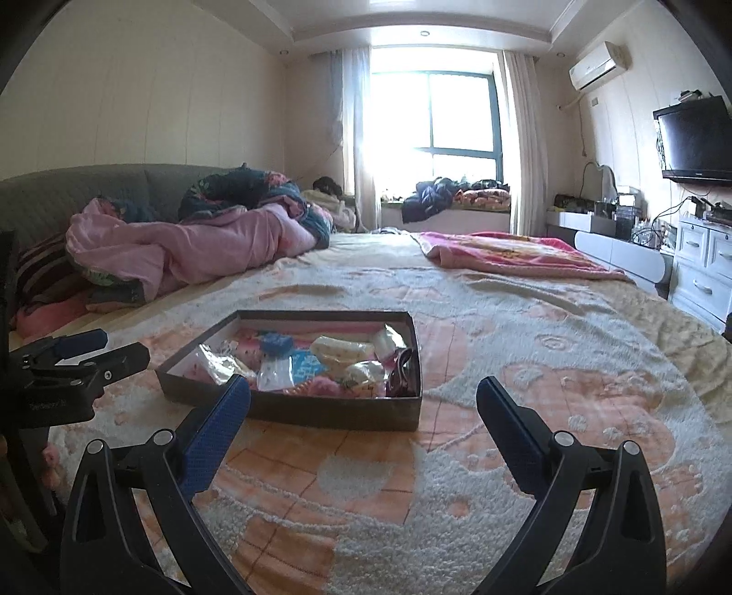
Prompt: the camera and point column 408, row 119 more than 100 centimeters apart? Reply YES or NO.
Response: YES.

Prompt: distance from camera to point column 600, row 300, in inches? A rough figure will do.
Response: About 20 inches.

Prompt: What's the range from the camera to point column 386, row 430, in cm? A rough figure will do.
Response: About 24 centimeters.

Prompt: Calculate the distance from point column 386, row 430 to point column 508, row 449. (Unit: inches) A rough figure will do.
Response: About 7 inches.

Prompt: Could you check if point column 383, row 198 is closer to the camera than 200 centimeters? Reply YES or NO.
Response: NO.

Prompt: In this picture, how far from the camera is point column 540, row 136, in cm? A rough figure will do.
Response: About 212 centimeters.

